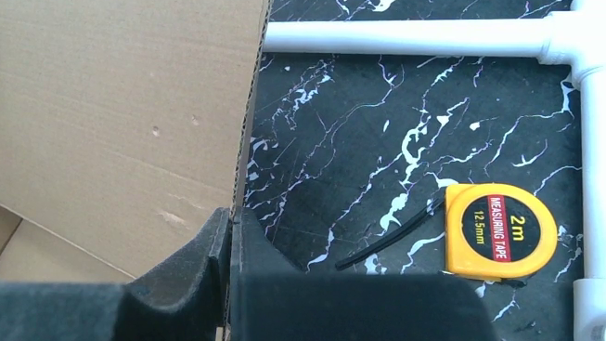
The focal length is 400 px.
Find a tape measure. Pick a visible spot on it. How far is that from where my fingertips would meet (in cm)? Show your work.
Where the fingertips would meet: pixel (230, 216), depth ≈ 14.9 cm
Tape measure: pixel (501, 229), depth ≈ 22.9 cm
Forward = object depth − fingertip depth = 22.9 − 14.9 = 8.0 cm
Right of the fingertips ≈ 15.1 cm
Down from the fingertips ≈ 1.8 cm
Total distance = √(forward² + right² + down²) = √(8.0² + 15.1² + 1.8²) = 17.2 cm
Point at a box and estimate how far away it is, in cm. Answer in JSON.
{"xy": [64, 53], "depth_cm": 21.7}
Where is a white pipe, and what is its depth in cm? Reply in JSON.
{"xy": [588, 36], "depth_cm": 25.1}
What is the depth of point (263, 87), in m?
0.353
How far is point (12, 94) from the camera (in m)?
0.253
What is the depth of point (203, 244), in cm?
10.4
